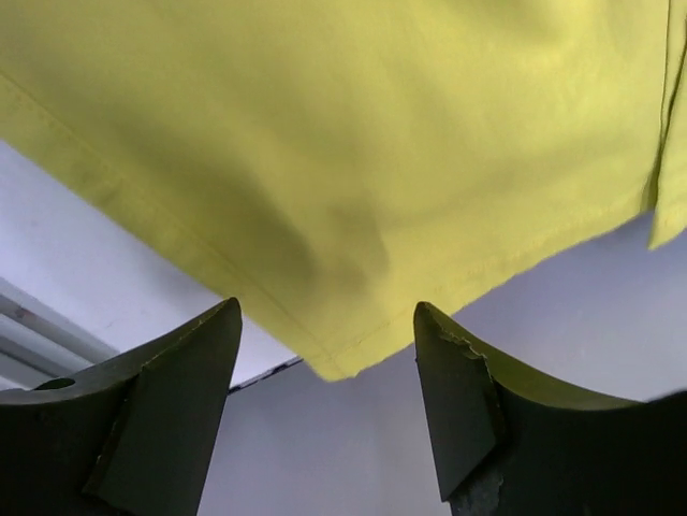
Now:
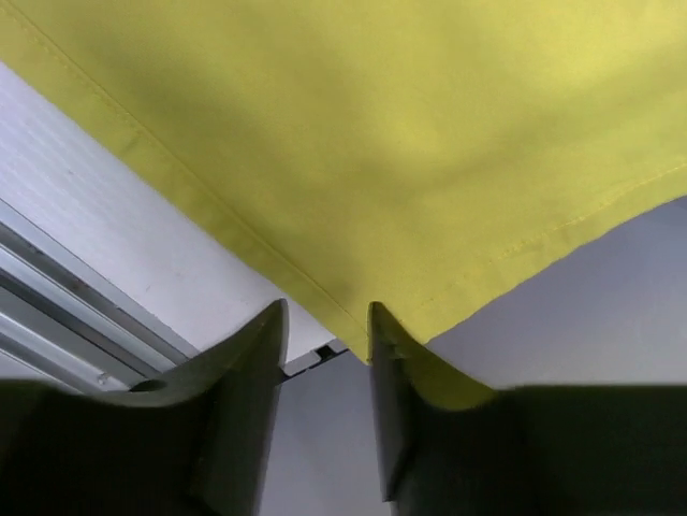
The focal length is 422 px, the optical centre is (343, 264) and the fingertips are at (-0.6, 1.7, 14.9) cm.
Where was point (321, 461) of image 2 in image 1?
[275, 466]
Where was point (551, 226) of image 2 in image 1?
[492, 259]
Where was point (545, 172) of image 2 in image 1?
[491, 218]
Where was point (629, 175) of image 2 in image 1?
[557, 221]
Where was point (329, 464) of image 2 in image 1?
[283, 469]
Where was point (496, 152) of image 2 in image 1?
[454, 204]
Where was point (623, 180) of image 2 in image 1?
[552, 224]
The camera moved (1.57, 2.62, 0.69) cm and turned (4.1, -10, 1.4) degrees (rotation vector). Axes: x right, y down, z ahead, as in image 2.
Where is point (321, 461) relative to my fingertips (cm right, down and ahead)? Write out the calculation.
In image 1: (275, 466)
Lens distortion: small
Corrected for the turn = (275, 466) rotated by (-4.1, 10, -1.4) degrees = (354, 503)
Disparity in y = 503 − 461 = 42 px
Pixels from centre = 503 − 264 = 239 px
Depth = (focal length × move down − pixels from centre × move ahead) / disparity = (422 × 2.62 − 239 × 0.69) / 42 = (1105.64 − 164.91) / 42 = 940.73 / 42 = 22.4 cm
Right of the camera = (x − centre x) × depth / focal length = (321 − 343) × 22.4 / 422 = -1.2 cm
Down from the camera = (y − centre y) × depth / focal length = (461 − 264) × 22.4 / 422 = 10.5 cm
Offset = (right, down, depth) − fingertips = (-1.2, 10.5, 22.4) − (-0.6, 1.7, 14.9) = (-0.6, 8.8, 7.5) cm
Is that point where the fingertips would close? no
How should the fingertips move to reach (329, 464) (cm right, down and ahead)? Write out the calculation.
In image 1: (283, 469)
Lens distortion: small
Corrected for the turn = (283, 469) rotated by (-4.1, 10, -1.4) degrees = (362, 506)
Disparity in y = 506 − 464 = 42 px
Pixels from centre = 506 − 264 = 242 px
Depth = (focal length × move down − pixels from centre × move ahead) / disparity = (422 × 2.62 − 242 × 0.69) / 42 = (1105.64 − 166.98) / 42 = 938.66 / 42 = 22.3 cm
Right of the camera = (x − centre x) × depth / focal length = (329 − 343) × 22.3 / 422 = -0.7 cm
Down from the camera = (y − centre y) × depth / focal length = (464 − 264) × 22.3 / 422 = 10.6 cm
Offset = (right, down, depth) − fingertips = (-0.7, 10.6, 22.3) − (-0.6, 1.7, 14.9) = (-0.1, 8.9, 7.4) cm
Is that point where the fingertips would close? no
